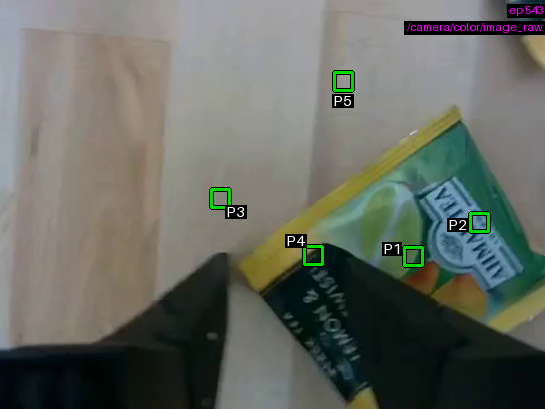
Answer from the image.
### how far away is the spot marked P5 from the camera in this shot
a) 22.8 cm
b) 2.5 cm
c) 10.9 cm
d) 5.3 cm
c) 10.9 cm

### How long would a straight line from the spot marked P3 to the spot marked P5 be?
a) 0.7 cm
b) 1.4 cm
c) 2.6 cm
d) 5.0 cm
d) 5.0 cm

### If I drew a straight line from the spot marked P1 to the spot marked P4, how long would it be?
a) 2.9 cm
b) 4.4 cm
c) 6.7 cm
a) 2.9 cm

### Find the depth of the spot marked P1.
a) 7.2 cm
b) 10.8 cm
b) 10.8 cm

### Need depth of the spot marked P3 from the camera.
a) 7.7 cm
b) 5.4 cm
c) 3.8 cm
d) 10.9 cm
d) 10.9 cm

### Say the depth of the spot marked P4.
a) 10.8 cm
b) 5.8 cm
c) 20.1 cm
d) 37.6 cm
a) 10.8 cm

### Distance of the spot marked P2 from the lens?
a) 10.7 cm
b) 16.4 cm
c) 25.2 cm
a) 10.7 cm

